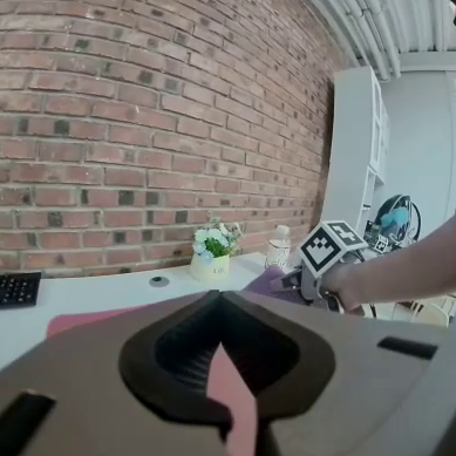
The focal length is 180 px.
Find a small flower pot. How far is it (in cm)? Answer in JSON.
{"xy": [206, 271], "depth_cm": 50.6}
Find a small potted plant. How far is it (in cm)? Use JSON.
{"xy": [215, 242], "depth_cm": 48.1}
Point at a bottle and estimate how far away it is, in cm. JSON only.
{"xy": [277, 254], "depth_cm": 54.6}
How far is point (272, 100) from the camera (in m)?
0.715
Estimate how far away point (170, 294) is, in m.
0.427
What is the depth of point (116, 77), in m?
0.375
